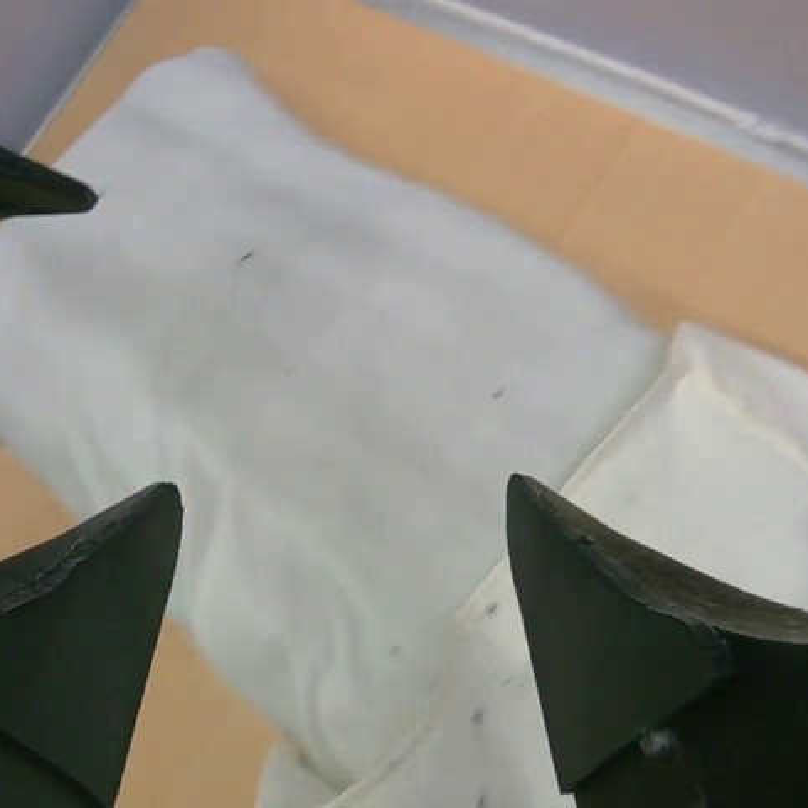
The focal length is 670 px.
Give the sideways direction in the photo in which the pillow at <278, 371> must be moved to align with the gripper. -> right
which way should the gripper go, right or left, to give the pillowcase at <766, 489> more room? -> left
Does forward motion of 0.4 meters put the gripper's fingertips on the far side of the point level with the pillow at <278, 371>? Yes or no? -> yes
